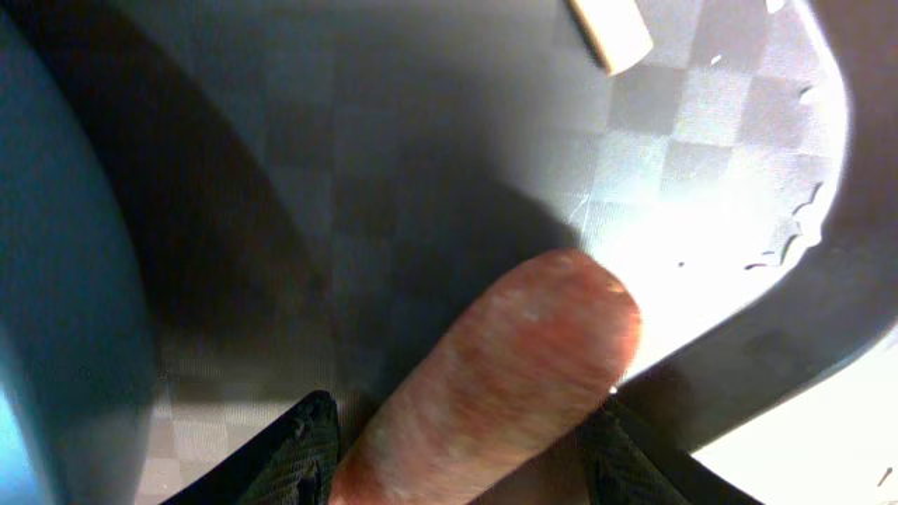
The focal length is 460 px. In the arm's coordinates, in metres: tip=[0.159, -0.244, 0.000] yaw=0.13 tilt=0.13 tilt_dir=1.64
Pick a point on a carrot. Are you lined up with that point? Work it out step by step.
Carrot: pixel (522, 369)
Going straight down, the gripper lands at: (447, 414)
Offset right in the picture ≈ 0.013 m
Offset up in the picture ≈ 0.019 m
Picture right, in the arm's axes = (cos(yaw), sin(yaw)) = (cos(0.13), sin(0.13)) = (0.992, 0.130)
Picture up, in the arm's axes = (-sin(yaw), cos(yaw)) = (-0.130, 0.992)
Move = offset right * picture right + offset up * picture up = 0.013 * (0.992, 0.130) + 0.019 * (-0.130, 0.992) = (0.010, 0.021) m
Goal = tip + move = (0.159, -0.244) + (0.010, 0.021) = (0.169, -0.223) m
Length of the move = sqrt(0.010^2 + 0.021^2) = 0.023 m
Lined up (within 0.02 m)? 0.023 >= 0.02, so no
